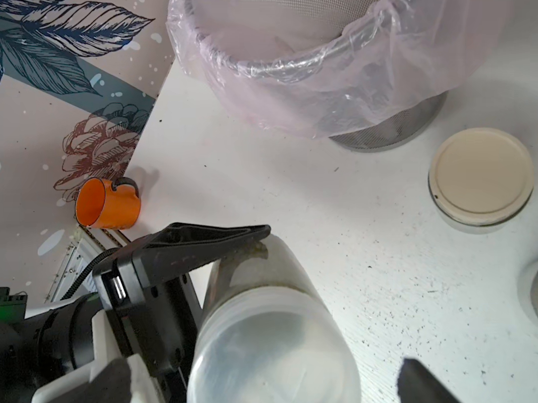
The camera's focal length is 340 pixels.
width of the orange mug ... 5 in.
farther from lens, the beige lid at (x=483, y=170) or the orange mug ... The orange mug.
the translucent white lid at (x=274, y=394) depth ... 5 in.
